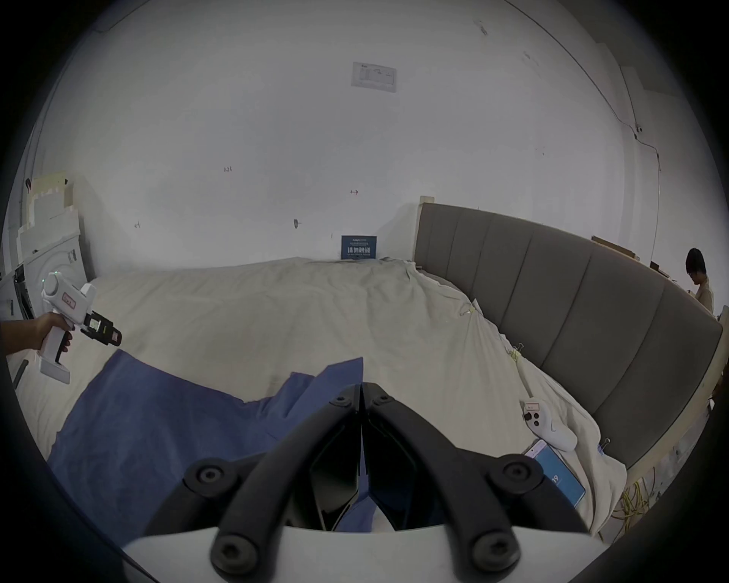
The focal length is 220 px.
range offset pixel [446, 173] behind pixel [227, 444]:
77.7 cm
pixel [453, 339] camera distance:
45.8 cm
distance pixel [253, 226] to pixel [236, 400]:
86.2 cm
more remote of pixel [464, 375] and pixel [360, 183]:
pixel [360, 183]
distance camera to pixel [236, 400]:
28.5 cm
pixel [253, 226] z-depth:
91.5 cm
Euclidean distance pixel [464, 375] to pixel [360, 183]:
91.6 cm
